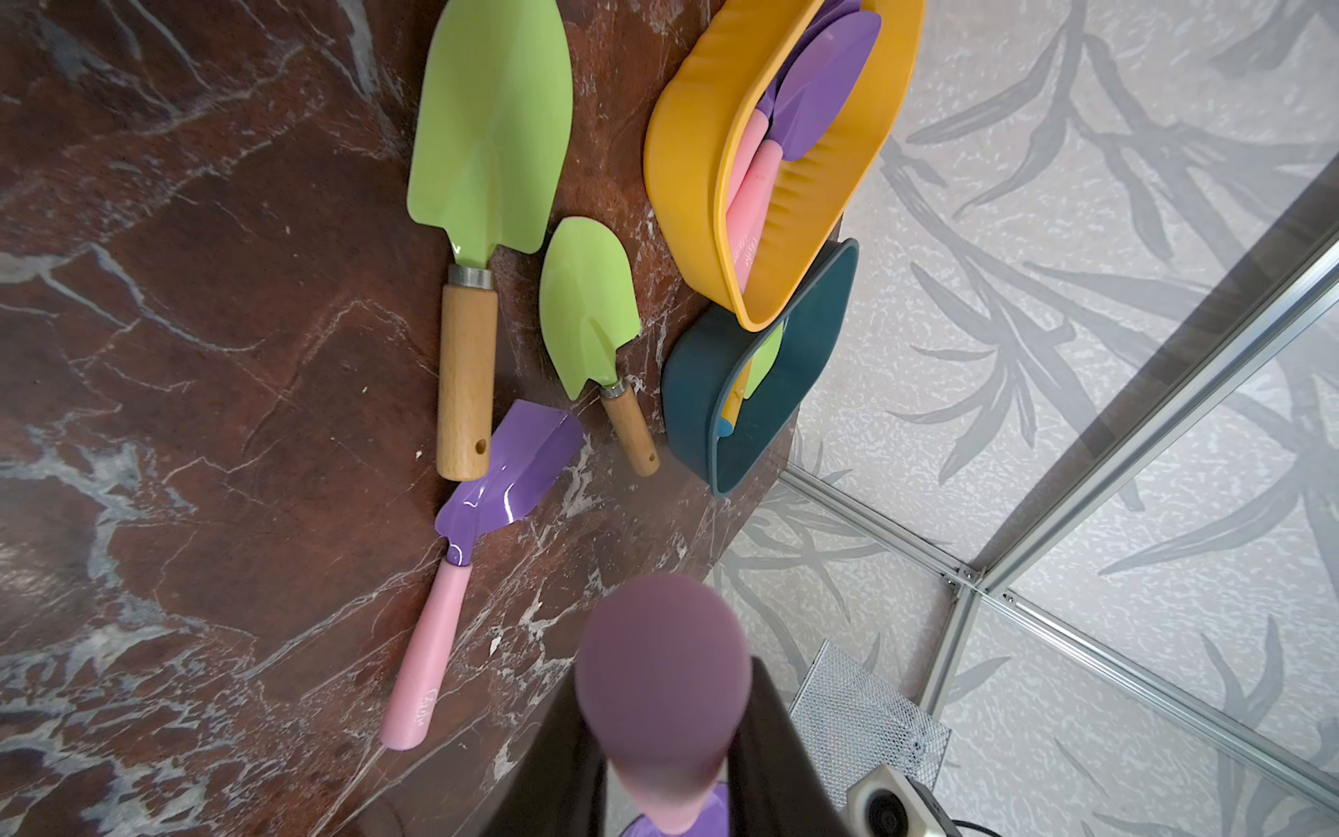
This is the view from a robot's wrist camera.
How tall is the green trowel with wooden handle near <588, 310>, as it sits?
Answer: 24 millimeters
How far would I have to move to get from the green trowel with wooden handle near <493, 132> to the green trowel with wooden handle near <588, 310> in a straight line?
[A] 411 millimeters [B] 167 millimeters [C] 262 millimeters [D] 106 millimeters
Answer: [D]
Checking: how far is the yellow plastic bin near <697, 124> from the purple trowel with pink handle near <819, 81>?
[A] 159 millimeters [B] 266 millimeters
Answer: [A]
